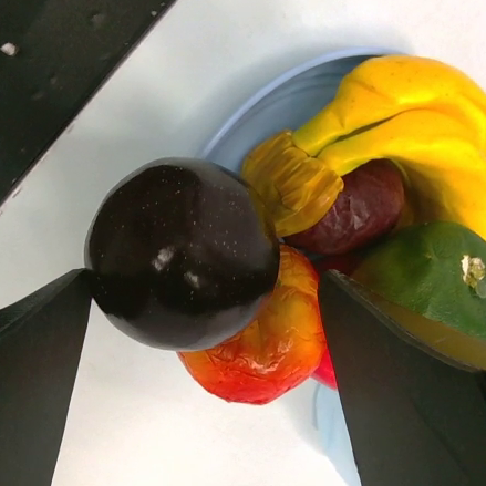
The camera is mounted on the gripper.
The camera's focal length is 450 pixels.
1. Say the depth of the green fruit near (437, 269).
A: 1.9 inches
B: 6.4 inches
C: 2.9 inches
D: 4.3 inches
B: 6.4 inches
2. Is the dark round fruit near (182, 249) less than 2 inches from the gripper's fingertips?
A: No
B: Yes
B: Yes
